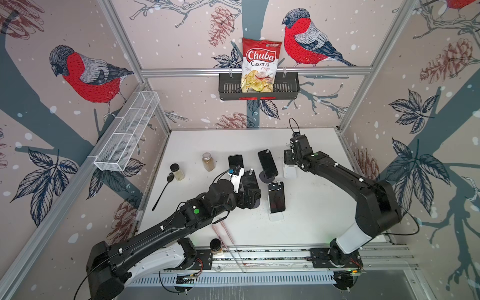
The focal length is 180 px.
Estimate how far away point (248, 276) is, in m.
0.71
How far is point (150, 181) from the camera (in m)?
1.04
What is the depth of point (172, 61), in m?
0.93
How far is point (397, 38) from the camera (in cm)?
81.7
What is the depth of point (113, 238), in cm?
76.8
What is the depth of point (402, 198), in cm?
79.2
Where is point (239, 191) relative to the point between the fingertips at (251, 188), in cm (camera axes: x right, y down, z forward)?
-4.5, -1.2, -9.2
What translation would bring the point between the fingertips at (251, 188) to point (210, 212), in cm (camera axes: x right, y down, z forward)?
-12.8, 2.8, -18.4
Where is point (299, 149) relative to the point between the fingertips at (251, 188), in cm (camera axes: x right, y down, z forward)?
18.9, -15.7, -1.3
